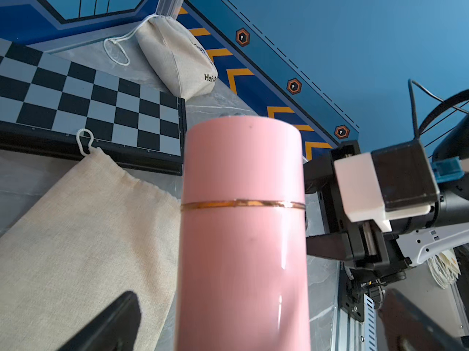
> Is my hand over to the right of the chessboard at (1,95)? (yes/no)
Yes
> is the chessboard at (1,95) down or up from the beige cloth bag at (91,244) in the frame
Up
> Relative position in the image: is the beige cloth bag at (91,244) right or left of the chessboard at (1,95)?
Right
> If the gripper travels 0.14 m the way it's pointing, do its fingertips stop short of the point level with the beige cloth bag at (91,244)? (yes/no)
Yes
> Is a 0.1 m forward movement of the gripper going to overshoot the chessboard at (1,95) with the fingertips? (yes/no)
No
